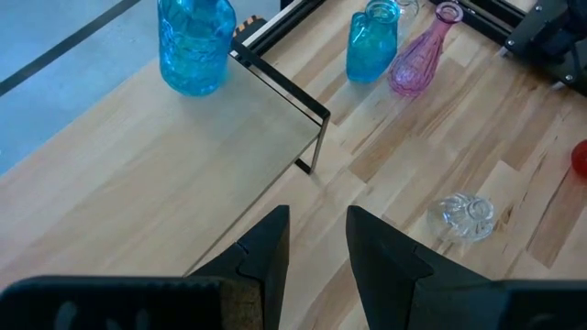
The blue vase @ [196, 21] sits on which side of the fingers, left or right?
Should be left.
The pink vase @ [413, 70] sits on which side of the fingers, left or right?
Should be right.
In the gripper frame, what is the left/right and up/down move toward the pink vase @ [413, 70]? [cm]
Move the gripper 16.9cm to the right and 4.1cm up.
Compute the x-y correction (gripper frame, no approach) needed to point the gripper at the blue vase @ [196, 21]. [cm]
It's 9.4cm to the left and 8.6cm up.
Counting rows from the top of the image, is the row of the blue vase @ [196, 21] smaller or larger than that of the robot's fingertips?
The row number is smaller for the blue vase @ [196, 21].
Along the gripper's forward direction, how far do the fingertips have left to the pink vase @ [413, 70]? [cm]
About 38.2cm, forward only.
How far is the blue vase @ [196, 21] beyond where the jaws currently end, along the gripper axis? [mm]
Something like 178mm.
